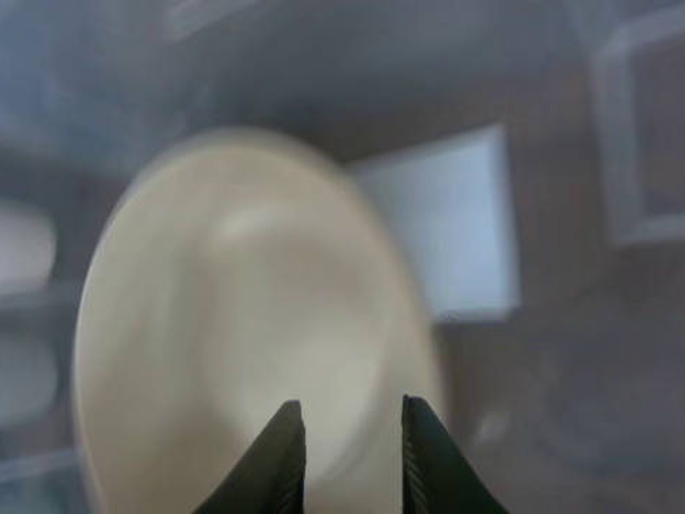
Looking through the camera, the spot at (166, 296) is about 24.9 centimetres away.
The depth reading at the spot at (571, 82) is 17.5 centimetres.
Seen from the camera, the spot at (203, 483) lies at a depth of 23.1 centimetres.
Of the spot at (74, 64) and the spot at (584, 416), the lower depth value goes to the spot at (584, 416).
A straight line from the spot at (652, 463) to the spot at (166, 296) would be 22.6 centimetres long.
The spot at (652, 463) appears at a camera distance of 15.7 centimetres.
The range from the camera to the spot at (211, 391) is 24.5 centimetres.
